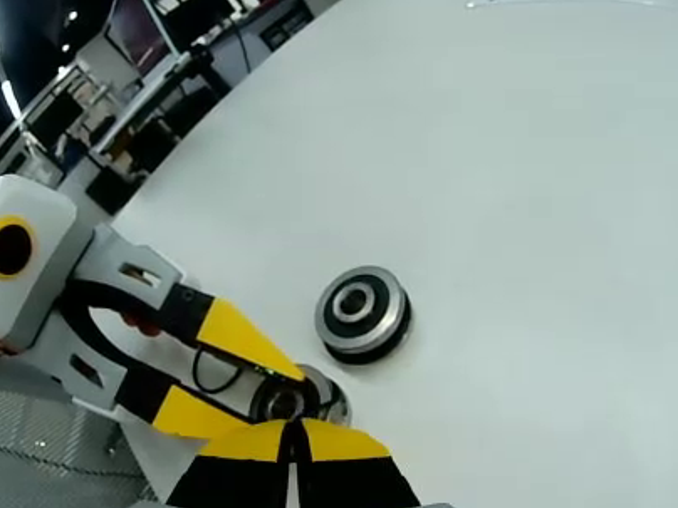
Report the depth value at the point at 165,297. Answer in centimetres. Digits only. 14.1
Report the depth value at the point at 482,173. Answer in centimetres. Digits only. 19.0
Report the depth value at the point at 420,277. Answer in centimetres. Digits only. 17.0
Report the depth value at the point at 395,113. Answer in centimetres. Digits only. 27.3
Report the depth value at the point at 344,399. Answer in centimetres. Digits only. 14.4
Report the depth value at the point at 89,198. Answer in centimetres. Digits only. 298.7
